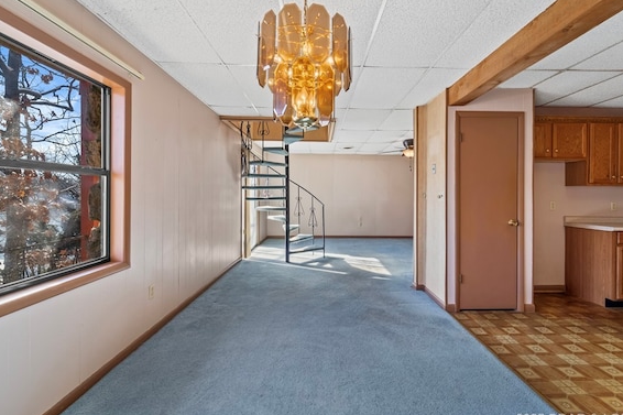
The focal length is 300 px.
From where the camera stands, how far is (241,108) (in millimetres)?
3947

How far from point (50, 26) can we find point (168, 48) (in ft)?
2.73

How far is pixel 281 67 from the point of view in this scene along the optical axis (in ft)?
5.34

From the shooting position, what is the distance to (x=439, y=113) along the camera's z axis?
10.7 ft

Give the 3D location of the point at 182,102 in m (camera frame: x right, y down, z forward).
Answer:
(-1.35, -1.10, 3.17)

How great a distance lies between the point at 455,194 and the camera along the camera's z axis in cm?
315

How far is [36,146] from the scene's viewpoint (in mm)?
1710

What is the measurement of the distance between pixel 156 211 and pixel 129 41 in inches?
53.6

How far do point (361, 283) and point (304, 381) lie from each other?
2.32 meters

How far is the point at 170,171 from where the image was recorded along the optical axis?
2.95 m

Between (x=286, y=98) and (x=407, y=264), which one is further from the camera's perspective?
(x=407, y=264)

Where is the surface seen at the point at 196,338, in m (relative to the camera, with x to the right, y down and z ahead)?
(-0.96, 1.10, 2.61)

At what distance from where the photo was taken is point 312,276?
14.9 ft

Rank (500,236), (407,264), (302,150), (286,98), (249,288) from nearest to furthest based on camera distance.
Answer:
(286,98), (500,236), (249,288), (407,264), (302,150)

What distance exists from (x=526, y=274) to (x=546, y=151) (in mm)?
1501

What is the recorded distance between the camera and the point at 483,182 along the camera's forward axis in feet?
10.3

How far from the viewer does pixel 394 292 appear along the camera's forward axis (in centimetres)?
380

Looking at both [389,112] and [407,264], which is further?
[407,264]

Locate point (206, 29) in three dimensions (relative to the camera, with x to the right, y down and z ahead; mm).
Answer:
(-718, -1229, 2048)

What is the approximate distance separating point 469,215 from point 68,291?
3.41 meters

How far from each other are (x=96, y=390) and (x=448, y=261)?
10.3 feet

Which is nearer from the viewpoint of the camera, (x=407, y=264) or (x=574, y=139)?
(x=574, y=139)

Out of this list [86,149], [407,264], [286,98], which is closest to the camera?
[286,98]
